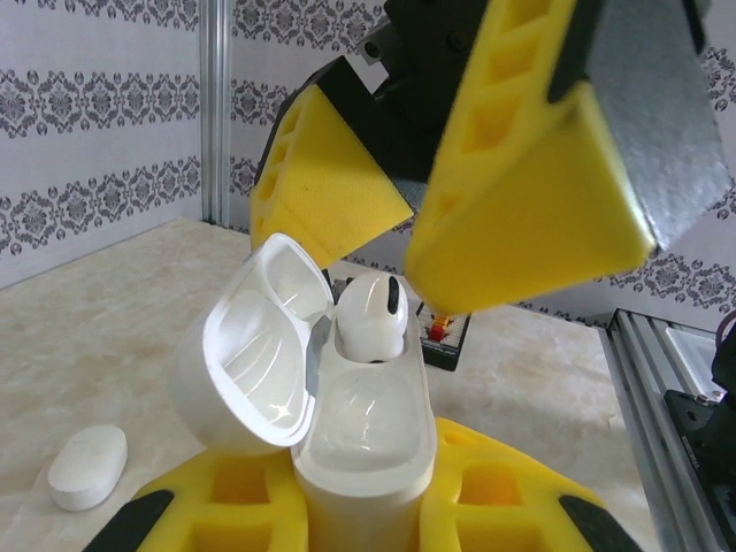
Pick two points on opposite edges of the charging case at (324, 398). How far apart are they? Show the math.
True span ≈ 4.0 cm
Edge pixels: (212, 306), (428, 483)
Span in the image = √((428 − 212)² + (483 − 306)²) = 279 px
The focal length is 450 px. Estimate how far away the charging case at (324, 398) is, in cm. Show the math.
Depth = focal length × true span ÷ span in the image = 450 × 4.0 ÷ 279 = 6.5 cm
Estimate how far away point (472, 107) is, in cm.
7.6
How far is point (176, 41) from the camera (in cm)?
69.0
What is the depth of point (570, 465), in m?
0.40
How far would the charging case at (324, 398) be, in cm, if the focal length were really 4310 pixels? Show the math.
Depth = focal length × true span ÷ span in the image = 4310 × 4.0 ÷ 279 = 61.8 cm
